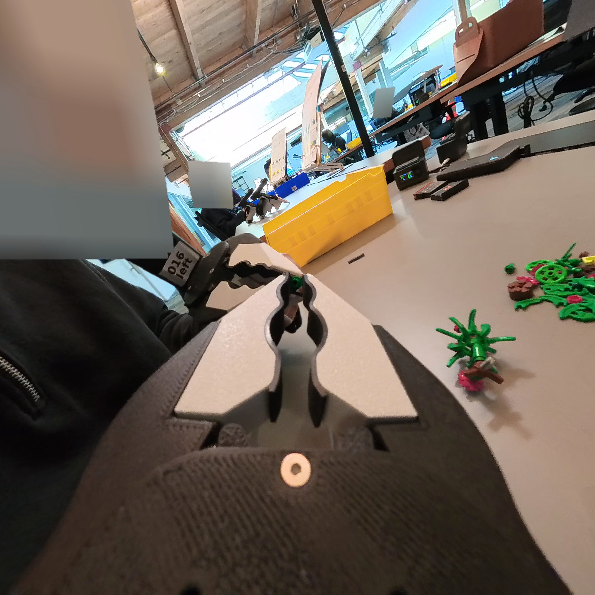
Let me know the depth of the spot at [488, 588]. Give it in m. Answer in JSON. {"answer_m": 0.037}
Would you say the spot at [565, 14] or the spot at [354, 305] is farther from the camera? Answer in JSON. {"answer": "spot at [565, 14]"}
How much distance lies between the spot at [98, 401] and the spot at [18, 361], point to point? Give it in m. Answer in JSON. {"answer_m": 0.069}
Out of the spot at [296, 285] and the spot at [180, 362], which is closer in? Answer in JSON. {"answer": "spot at [180, 362]"}
Is the spot at [98, 401] nearer to the point the photo was taken from than the spot at [18, 361]? Answer in JSON. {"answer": false}
I'm wondering how far the spot at [565, 14] is from the spot at [180, 362]. Give it in m. Answer in JSON. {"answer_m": 4.237}
